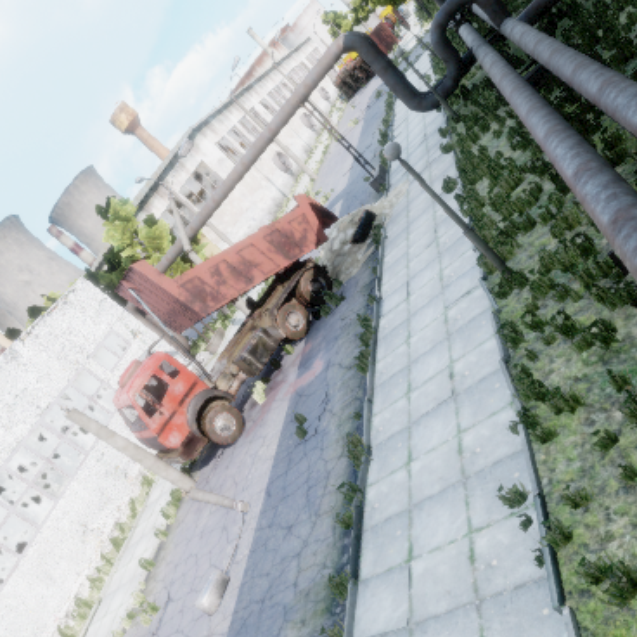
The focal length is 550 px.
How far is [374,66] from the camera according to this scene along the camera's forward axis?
76.4 ft

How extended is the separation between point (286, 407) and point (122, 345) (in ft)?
75.2

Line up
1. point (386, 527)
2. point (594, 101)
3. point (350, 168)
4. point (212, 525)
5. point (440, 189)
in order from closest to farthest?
point (386, 527)
point (594, 101)
point (212, 525)
point (440, 189)
point (350, 168)

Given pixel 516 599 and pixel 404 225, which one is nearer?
pixel 516 599

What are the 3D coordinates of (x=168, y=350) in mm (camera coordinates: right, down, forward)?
(-8233, 1796, 29581)

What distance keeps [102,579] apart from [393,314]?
44.8ft

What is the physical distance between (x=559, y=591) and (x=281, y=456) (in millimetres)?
8753

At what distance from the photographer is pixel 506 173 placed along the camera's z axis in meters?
15.4

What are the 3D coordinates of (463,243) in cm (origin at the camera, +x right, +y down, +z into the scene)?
(342, -172, 1435)

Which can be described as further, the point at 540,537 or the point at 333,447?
the point at 333,447

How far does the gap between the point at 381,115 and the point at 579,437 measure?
37339 millimetres

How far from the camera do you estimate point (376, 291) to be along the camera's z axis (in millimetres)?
16317

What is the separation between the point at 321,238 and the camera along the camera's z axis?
786 inches

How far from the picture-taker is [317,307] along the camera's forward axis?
18892mm

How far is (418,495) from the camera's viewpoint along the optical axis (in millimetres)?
8561

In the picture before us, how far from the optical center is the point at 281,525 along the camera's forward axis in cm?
1112

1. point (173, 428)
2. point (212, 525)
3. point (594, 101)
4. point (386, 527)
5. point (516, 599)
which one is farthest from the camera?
point (173, 428)

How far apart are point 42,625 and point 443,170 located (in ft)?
66.6

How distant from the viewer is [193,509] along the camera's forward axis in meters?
15.9

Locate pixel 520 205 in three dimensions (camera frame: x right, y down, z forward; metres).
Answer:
(4.23, -2.32, 12.93)

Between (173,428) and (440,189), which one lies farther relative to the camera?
(440,189)

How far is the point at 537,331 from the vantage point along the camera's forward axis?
362 inches

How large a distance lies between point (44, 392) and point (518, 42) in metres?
21.0
